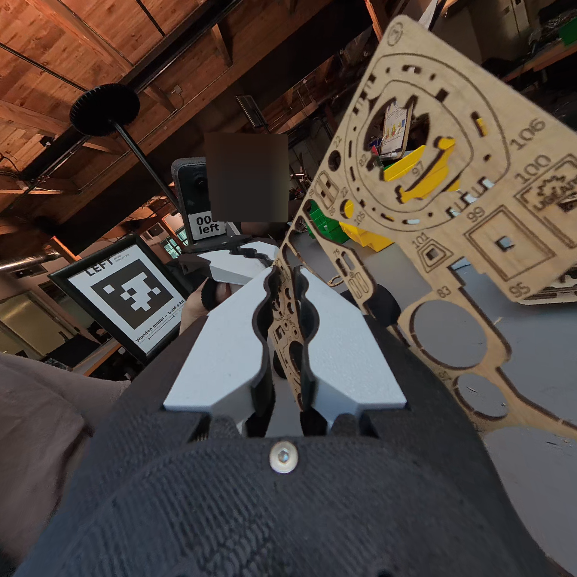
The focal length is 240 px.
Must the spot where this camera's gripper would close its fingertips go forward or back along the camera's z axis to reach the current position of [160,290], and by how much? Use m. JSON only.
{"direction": "forward", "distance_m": 0.591}

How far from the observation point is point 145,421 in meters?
0.060

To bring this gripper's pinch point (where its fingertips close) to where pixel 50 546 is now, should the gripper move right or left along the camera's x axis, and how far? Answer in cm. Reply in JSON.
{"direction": "left", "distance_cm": 4.0}

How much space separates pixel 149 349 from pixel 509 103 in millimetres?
789

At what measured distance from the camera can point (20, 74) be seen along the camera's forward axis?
254.6 centimetres

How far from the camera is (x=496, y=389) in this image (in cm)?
17.0

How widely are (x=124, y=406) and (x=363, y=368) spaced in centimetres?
6.7

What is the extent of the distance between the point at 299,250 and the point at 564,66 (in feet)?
7.000

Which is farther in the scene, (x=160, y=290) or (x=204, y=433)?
(x=160, y=290)

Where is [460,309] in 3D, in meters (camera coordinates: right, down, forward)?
(0.175, 0.022, 0.246)

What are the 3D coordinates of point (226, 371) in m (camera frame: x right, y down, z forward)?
(-0.019, 0.025, 0.073)

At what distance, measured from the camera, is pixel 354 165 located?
0.308ft

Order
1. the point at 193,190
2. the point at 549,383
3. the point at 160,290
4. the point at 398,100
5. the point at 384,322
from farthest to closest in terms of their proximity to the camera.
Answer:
the point at 160,290, the point at 384,322, the point at 193,190, the point at 549,383, the point at 398,100

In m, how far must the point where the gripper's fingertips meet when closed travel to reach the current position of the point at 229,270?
0.046

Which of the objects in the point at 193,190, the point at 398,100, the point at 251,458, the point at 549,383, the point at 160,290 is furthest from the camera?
the point at 160,290

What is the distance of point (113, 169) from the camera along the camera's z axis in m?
4.632

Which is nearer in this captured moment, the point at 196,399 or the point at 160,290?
the point at 196,399

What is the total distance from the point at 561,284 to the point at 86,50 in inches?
176.34

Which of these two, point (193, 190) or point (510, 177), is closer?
point (510, 177)

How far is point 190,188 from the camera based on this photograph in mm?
239

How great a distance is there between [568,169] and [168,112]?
18.998ft

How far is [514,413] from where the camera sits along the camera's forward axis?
68 millimetres

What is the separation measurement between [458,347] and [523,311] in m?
0.060

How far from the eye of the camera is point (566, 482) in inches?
4.70

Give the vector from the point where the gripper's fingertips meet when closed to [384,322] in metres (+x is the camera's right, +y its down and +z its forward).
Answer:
(0.110, 0.052, 0.121)

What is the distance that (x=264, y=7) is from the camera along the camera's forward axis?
3.836 meters

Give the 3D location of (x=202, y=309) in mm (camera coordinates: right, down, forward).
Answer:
(-86, 21, 241)
